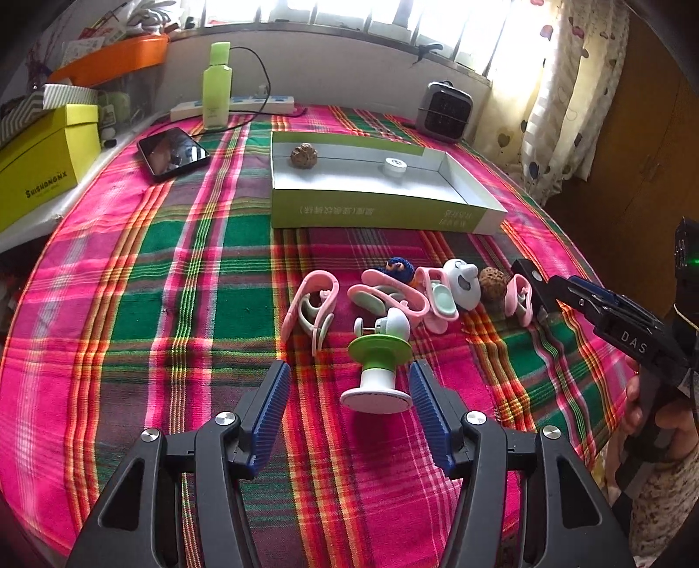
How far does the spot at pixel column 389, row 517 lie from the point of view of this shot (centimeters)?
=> 9.6 cm.
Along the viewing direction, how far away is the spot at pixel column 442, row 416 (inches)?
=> 3.1 in, roughly.
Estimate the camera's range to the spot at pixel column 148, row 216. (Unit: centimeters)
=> 18.8 cm.
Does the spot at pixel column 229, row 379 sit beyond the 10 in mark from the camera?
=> Nope.
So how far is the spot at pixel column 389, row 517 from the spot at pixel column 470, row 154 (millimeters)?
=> Roughly 633 mm.
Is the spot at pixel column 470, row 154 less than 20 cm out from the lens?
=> Nope.
